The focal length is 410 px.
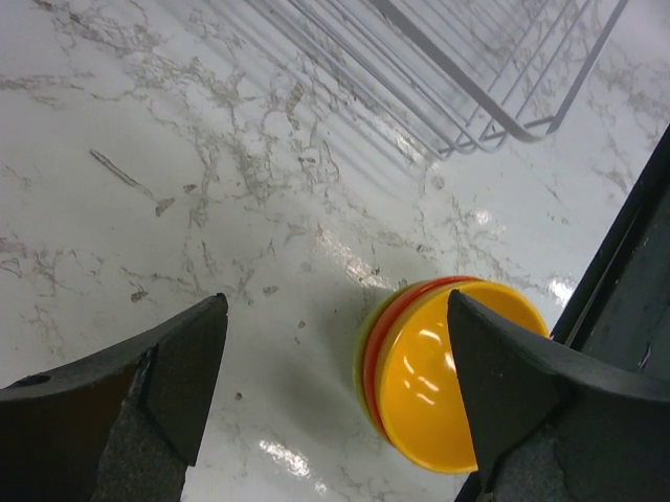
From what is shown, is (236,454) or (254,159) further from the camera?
(254,159)

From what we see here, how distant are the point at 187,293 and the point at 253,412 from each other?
9.3cm

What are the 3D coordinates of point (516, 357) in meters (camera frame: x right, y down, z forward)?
(0.039, 0.023, 0.090)

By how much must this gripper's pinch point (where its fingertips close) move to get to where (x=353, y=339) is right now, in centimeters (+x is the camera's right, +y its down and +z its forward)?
(1.1, 4.6, 15.7)

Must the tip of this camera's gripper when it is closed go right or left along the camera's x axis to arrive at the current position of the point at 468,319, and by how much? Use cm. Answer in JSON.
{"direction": "right", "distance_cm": 4.1}

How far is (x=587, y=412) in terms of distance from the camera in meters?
0.065

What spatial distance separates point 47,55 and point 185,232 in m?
0.144

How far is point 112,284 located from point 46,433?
0.227m

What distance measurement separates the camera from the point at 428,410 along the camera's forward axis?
245mm

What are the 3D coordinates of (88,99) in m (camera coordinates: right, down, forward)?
(-0.167, -0.101, 0.269)

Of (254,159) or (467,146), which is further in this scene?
(467,146)

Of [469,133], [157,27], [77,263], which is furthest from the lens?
[469,133]

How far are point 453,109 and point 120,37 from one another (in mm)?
264

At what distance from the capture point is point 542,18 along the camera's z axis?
1.328ft

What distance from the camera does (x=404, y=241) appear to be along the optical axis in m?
0.329

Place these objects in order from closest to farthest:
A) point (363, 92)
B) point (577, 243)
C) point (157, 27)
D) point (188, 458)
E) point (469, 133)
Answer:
point (188, 458)
point (157, 27)
point (363, 92)
point (469, 133)
point (577, 243)

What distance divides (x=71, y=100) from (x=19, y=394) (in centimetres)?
27.0

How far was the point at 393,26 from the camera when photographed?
34.8 cm

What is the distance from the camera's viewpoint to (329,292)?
0.304m

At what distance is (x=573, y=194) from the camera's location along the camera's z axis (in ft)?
1.283

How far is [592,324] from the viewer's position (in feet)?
1.243

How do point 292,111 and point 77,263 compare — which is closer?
point 77,263

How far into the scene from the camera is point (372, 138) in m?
0.330

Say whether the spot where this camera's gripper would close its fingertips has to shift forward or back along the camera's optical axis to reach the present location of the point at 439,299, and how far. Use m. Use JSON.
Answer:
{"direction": "forward", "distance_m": 0.072}

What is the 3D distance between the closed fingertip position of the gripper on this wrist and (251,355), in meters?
0.155

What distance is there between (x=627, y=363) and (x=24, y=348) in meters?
0.482

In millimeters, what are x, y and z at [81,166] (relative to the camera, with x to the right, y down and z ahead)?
(-168, -56, 263)
